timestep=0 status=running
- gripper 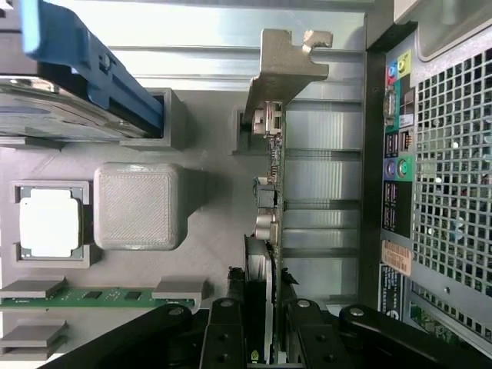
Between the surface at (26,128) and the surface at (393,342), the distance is 0.199 m.
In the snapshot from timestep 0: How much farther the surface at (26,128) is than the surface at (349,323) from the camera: 0.071 m.
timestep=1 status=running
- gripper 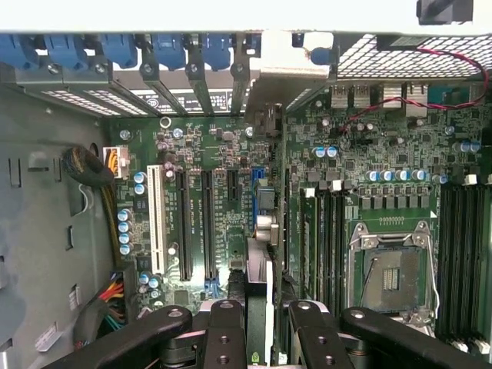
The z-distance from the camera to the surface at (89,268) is 0.211 m.
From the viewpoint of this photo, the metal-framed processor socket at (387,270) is 0.261 m away.
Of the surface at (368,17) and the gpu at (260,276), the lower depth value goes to the surface at (368,17).
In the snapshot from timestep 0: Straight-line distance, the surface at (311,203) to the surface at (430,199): 0.090 m.
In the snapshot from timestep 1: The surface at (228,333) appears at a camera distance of 0.087 m.
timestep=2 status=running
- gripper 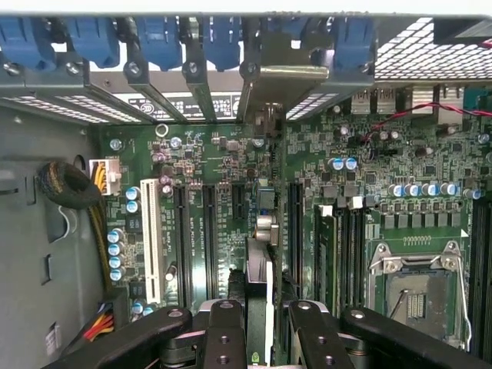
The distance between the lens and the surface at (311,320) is 0.096 m.
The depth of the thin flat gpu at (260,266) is 0.137 m.
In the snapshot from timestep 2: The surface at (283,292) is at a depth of 0.126 m.
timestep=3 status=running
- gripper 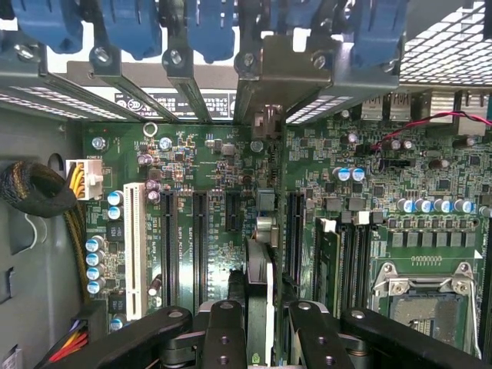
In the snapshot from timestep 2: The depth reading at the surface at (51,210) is 0.163 m.
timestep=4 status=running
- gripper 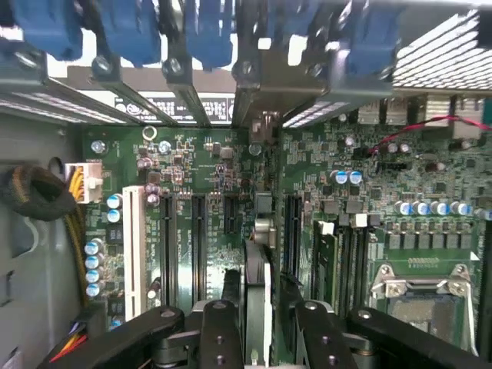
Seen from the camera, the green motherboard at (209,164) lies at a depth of 0.197 m.
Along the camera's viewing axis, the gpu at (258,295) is 0.125 m out.
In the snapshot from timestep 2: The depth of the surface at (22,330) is 0.138 m.
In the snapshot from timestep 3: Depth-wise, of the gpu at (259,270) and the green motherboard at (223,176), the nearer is the gpu.
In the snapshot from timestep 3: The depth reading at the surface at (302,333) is 0.087 m.
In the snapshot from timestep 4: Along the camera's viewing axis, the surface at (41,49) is 0.076 m out.
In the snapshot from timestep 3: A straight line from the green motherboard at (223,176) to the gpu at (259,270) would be 0.079 m long.
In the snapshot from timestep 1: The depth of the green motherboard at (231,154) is 0.246 m.
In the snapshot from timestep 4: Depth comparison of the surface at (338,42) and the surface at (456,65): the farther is the surface at (456,65).
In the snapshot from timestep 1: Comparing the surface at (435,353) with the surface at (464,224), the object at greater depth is the surface at (464,224).
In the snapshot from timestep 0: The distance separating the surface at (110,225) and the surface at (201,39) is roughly 0.191 m.
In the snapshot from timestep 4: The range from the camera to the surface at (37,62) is 0.083 m.
